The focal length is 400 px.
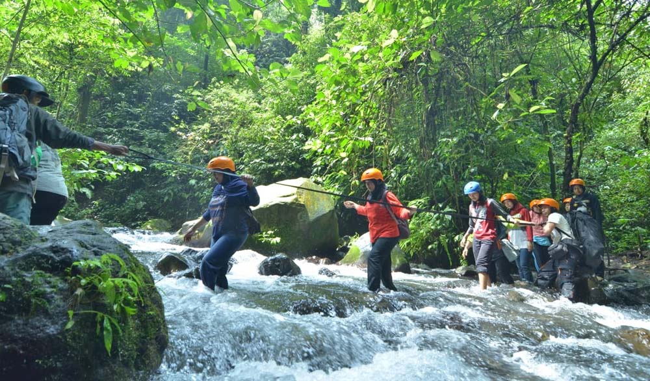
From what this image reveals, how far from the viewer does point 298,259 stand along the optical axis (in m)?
11.2

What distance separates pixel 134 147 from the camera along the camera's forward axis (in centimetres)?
2044

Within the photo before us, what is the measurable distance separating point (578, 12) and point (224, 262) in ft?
21.4

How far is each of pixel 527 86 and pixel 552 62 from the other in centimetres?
369

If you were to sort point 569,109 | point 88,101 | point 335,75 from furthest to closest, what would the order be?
point 88,101
point 569,109
point 335,75

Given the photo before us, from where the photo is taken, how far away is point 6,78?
132 inches

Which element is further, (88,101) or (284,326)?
(88,101)

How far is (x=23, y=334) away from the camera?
2.18 meters

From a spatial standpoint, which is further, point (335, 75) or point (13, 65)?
point (13, 65)

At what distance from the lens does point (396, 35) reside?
5.30 meters

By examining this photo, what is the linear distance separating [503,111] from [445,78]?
269cm

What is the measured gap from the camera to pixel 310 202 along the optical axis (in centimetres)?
1144

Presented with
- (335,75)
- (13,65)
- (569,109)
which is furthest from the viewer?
(13,65)

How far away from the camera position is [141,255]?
9109 millimetres

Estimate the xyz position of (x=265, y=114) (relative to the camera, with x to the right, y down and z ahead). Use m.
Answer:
(-2.47, -3.15, 16.77)

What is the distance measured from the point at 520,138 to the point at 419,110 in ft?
7.34

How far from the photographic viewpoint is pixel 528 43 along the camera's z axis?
852 centimetres

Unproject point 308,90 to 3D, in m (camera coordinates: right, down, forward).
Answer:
(-0.70, -4.26, 17.11)

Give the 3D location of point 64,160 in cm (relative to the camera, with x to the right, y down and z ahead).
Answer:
(-445, -52, 689)

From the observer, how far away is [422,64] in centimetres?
673

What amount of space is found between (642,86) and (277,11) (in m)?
12.4

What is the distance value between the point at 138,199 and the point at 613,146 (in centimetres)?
1993

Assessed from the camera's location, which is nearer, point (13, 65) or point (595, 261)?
point (595, 261)
